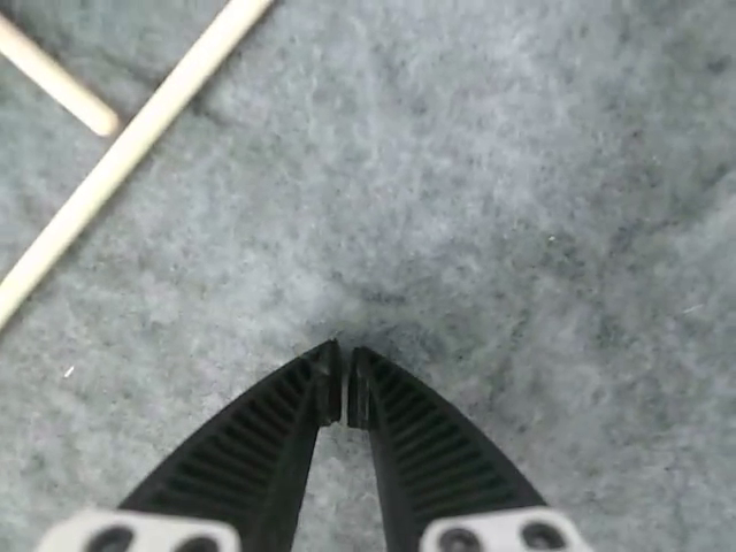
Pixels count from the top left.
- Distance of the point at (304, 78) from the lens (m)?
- 0.111 meters
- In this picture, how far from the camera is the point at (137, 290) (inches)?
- 4.6 inches
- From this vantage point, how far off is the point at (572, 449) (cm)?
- 12.7 centimeters
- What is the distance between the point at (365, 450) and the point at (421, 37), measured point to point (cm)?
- 9.4 centimeters
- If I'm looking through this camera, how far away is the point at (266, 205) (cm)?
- 11.4 centimeters
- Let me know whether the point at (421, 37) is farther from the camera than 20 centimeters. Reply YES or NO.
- NO
